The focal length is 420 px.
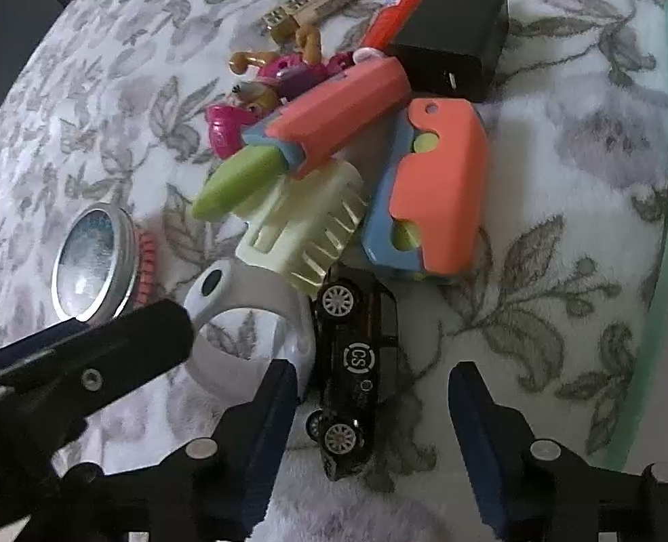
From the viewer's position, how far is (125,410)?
199 mm

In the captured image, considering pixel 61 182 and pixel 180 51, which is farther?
pixel 61 182

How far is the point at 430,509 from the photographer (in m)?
0.13

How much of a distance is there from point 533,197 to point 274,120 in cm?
10.3

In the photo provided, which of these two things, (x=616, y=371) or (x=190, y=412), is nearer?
(x=616, y=371)

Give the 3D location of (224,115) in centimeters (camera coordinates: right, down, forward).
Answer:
(-4.9, -6.7, 16.8)

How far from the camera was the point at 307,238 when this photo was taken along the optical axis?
146mm

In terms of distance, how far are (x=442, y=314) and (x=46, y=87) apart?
52.9 centimetres

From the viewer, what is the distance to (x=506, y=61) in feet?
0.53

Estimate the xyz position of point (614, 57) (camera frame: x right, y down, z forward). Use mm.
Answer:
(126, -98, 140)

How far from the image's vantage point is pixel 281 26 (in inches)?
8.31

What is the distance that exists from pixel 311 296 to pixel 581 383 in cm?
9.9

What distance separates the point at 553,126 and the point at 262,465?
0.522 ft

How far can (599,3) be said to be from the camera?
0.15 m

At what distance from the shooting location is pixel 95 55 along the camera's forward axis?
1.132 ft

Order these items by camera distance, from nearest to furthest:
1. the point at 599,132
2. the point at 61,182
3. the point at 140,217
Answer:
the point at 599,132 < the point at 140,217 < the point at 61,182

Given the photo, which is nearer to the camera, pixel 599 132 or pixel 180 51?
pixel 599 132

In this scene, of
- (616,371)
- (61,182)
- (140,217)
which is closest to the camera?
(616,371)

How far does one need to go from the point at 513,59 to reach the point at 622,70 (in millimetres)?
52

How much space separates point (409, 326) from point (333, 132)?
0.08m

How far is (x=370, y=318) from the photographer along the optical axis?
5.27 inches

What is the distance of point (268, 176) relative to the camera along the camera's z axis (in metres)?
0.14

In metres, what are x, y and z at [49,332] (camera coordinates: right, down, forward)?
(-0.125, 0.028, 0.151)
